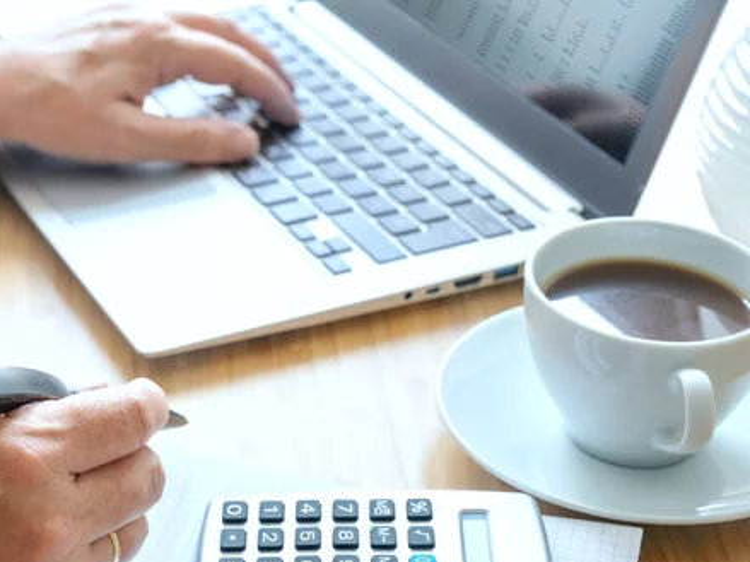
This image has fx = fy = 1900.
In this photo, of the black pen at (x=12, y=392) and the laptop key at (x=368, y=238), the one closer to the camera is the black pen.
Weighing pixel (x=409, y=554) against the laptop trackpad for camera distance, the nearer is pixel (x=409, y=554).
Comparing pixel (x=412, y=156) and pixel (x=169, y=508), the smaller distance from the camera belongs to pixel (x=169, y=508).
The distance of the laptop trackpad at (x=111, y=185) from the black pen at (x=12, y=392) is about 25.6 cm.
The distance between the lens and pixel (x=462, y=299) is 82.0 cm.
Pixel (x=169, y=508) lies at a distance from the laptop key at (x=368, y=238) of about 19.0 cm.
